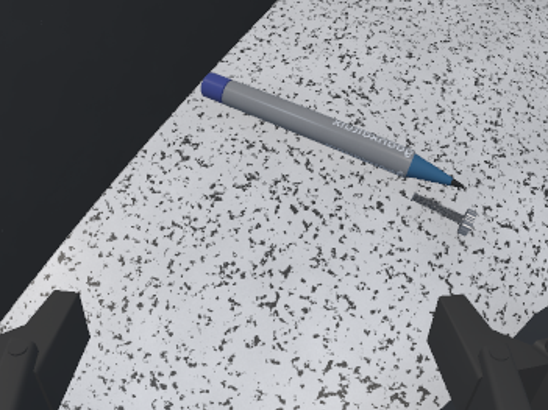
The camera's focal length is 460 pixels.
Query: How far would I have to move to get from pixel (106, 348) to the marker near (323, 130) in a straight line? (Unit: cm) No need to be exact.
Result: 14
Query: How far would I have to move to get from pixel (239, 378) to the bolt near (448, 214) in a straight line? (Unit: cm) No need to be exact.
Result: 11
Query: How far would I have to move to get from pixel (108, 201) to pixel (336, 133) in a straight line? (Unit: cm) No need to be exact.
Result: 11
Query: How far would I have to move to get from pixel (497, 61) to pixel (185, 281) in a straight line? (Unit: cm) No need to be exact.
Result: 22
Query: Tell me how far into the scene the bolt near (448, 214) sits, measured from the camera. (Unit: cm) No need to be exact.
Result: 19
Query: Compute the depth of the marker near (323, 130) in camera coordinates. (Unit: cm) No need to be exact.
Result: 21
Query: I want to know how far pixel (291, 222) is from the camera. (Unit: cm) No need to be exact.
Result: 20
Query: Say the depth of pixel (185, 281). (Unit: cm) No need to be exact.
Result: 19
